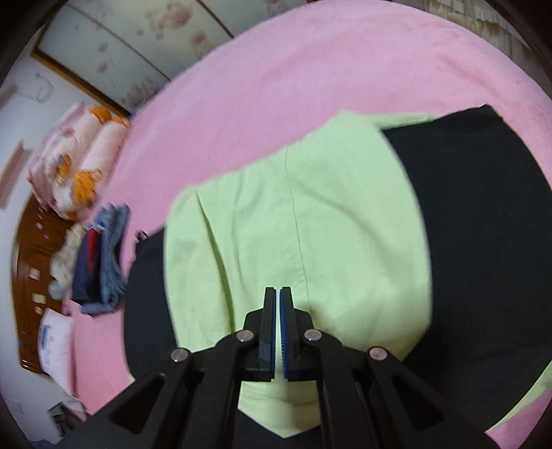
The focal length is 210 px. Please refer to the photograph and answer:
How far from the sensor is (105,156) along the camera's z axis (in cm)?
78.2

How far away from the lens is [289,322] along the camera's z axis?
0.285 ft

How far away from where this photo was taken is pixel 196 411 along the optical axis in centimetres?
3.9

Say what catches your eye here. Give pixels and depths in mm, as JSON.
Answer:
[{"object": "folded sleeve", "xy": [310, 221], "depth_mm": 168}]

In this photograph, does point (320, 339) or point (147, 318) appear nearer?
point (320, 339)

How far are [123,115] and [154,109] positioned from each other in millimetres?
1320

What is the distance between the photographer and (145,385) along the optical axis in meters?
0.046

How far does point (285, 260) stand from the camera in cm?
16.8

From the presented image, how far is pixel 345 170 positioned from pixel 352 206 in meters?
0.034

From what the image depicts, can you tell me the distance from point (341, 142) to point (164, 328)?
0.904ft

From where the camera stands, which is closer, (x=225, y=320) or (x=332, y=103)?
(x=225, y=320)

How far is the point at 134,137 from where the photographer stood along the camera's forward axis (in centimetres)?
80.3

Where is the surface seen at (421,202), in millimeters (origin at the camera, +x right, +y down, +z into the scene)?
(106, -25, 127)

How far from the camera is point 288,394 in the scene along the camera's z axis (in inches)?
4.94

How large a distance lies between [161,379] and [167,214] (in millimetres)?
296

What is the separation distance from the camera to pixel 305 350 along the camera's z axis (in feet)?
0.236

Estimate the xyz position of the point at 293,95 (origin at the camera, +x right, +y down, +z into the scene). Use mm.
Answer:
(25, -200, 249)

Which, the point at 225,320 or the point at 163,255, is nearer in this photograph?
the point at 225,320
